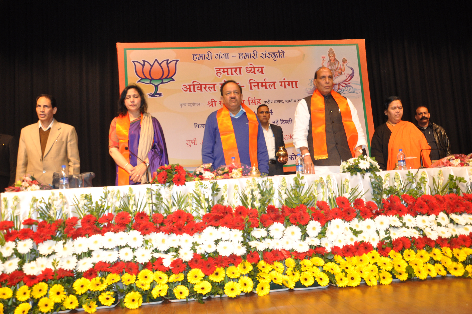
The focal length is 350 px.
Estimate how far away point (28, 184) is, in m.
2.139
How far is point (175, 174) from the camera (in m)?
2.113
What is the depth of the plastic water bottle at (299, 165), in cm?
251.8
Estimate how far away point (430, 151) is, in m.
3.350
